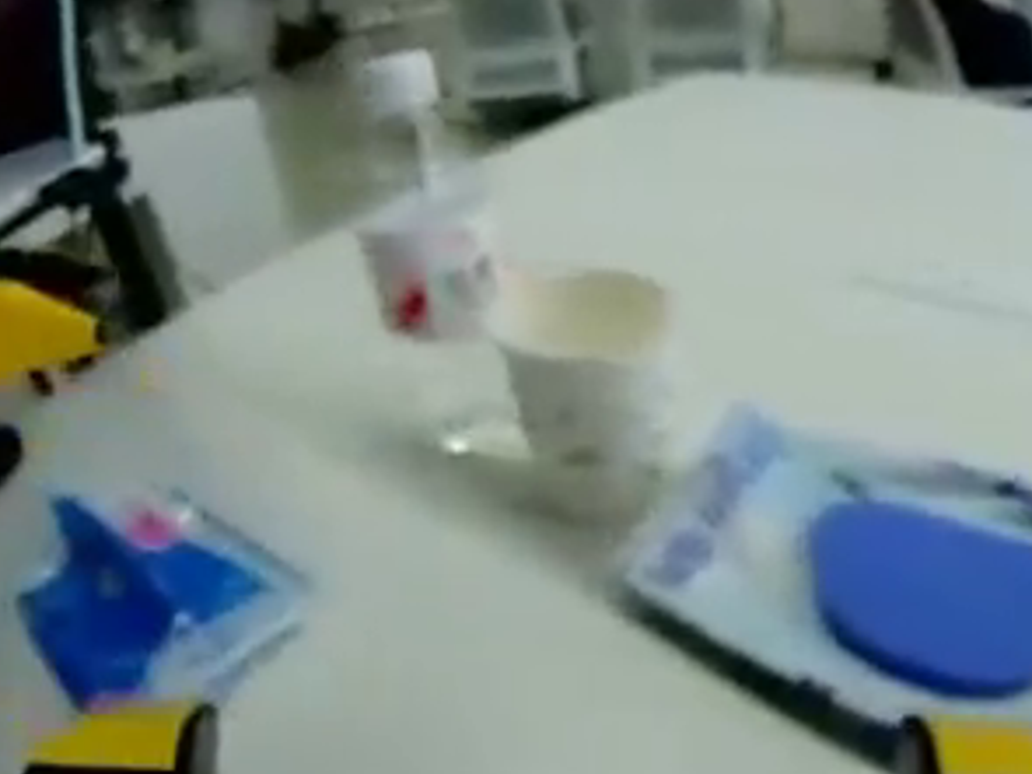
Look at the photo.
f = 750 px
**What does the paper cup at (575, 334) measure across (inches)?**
2.2 in

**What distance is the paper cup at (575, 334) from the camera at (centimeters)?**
28.7 cm

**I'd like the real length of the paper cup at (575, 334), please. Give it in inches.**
3.8 in

